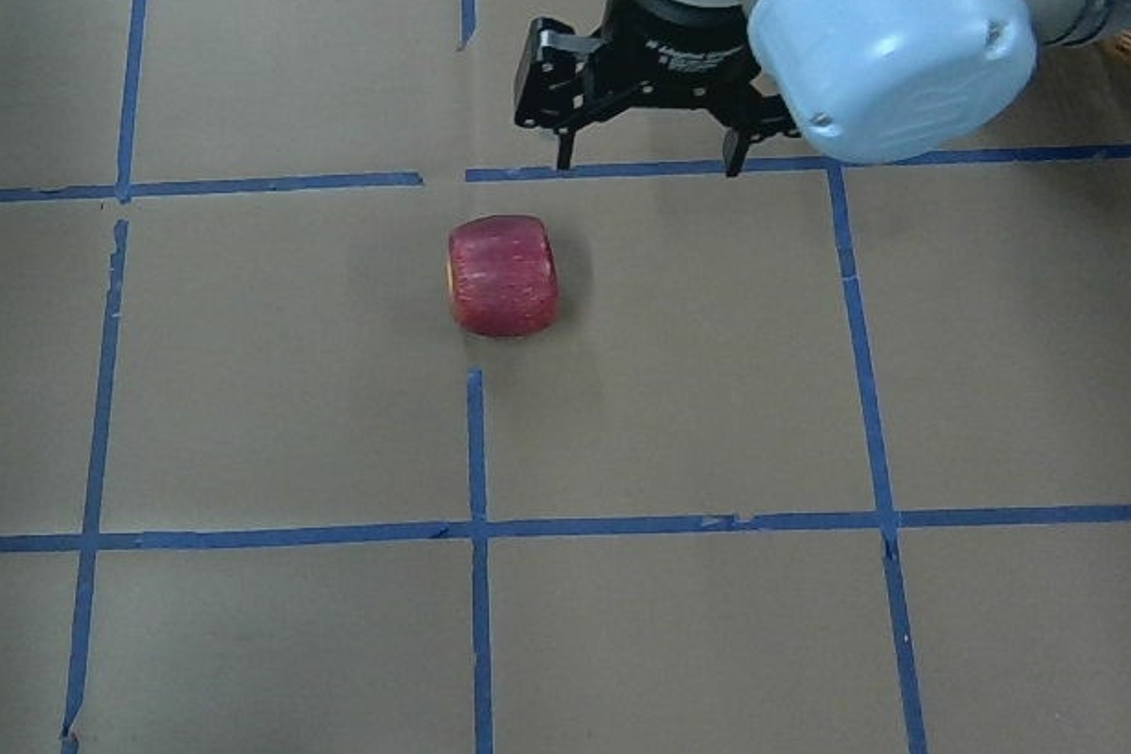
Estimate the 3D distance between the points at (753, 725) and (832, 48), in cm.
49.6
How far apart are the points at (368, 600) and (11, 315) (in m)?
0.307
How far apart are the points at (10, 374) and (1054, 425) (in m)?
0.664
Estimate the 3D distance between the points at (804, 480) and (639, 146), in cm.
24.5
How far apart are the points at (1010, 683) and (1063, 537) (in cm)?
9.2
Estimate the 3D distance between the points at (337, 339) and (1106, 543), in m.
0.484
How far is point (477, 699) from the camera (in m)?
0.742
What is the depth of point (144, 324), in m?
0.852
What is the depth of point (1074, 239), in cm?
83.9
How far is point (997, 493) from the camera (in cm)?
77.5
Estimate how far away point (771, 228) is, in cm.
85.7
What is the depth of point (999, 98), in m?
0.409
